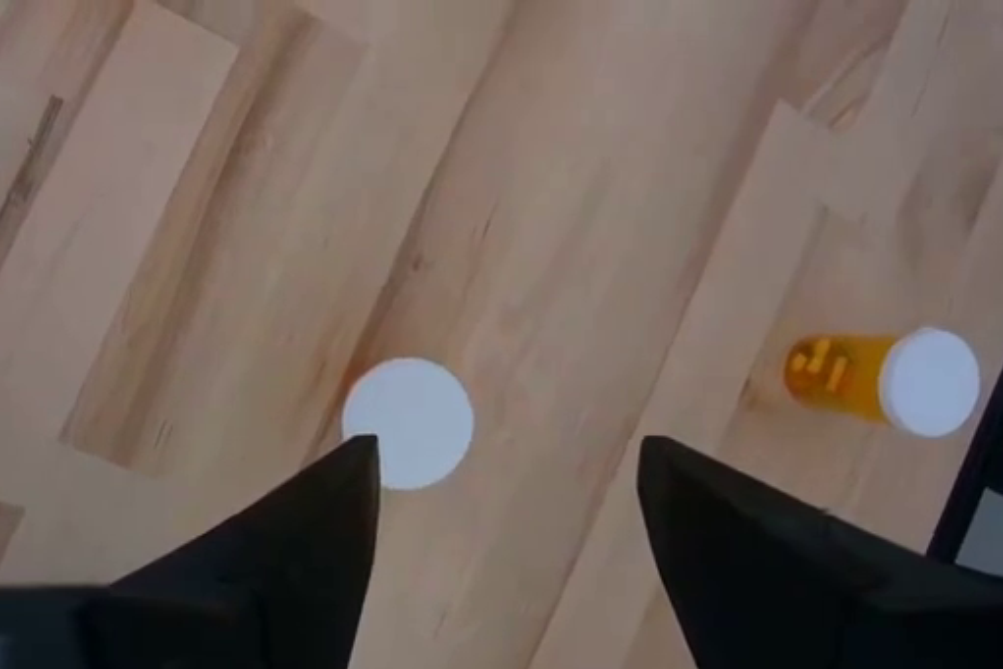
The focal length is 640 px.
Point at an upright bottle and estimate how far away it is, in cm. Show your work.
Location: (411, 420)
Endpoints: (370, 371), (453, 470)
Size in the image = √((453 - 370)² + (470 - 371)²) = 129 px
Actual size ≈ 4.4 cm
Distance = focal length · actual size / size in the image = 640 · 4.4 / 129 = 21.8 cm
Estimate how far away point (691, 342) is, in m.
0.312
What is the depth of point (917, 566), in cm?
6.4
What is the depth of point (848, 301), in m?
0.331
